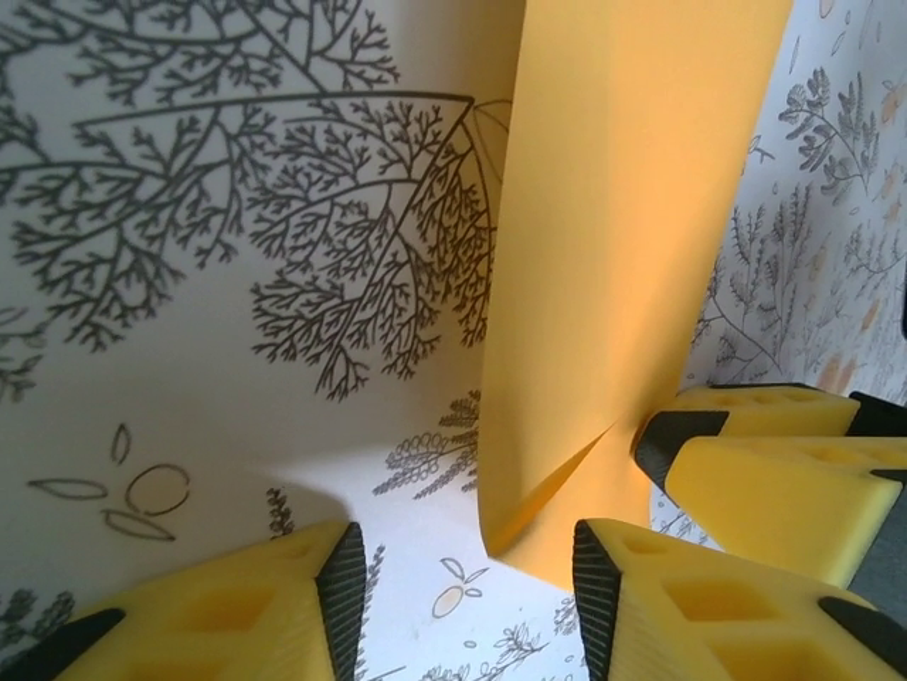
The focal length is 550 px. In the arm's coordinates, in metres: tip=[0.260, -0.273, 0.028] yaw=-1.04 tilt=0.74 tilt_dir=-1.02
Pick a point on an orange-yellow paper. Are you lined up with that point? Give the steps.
Orange-yellow paper: at (638, 100)
Going straight down, the gripper lands at: (418, 503)
Gap right in the image ~ 0.049 m
Gap up in the image ~ 0.068 m
Image right, in the arm's axes = (cos(yaw), sin(yaw)) = (cos(-1.04), sin(-1.04)) = (0.506, -0.862)
Image up, in the arm's axes = (-sin(yaw), cos(yaw)) = (0.862, 0.506)
Move = gap right * image right + gap up * image up = 0.049 * (0.506, -0.862) + 0.068 * (0.862, 0.506) = (0.083, -0.008) m
Target = tip + move = (0.260, -0.273) + (0.083, -0.008) = (0.343, -0.281) m
Length of the move = sqrt(0.083**2 + (-0.008)**2) = 0.083 m
Lined up (within 0.02 m)? 0.083 >= 0.02, so no
